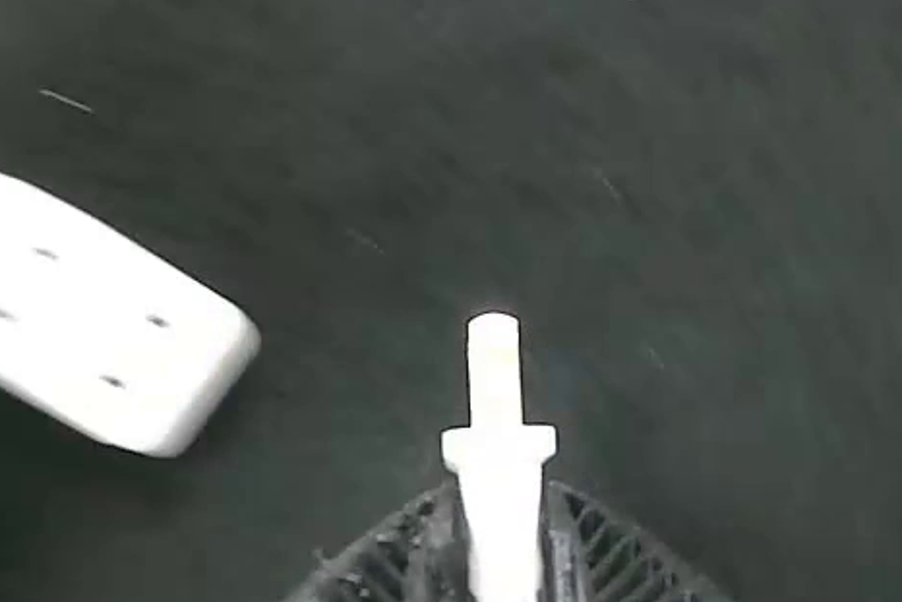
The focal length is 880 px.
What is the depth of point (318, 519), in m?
0.168
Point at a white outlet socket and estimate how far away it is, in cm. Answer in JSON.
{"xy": [95, 345], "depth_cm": 14.2}
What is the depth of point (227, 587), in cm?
16.4
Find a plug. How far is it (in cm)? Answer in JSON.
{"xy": [496, 527], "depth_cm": 12.0}
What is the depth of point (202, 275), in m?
0.165
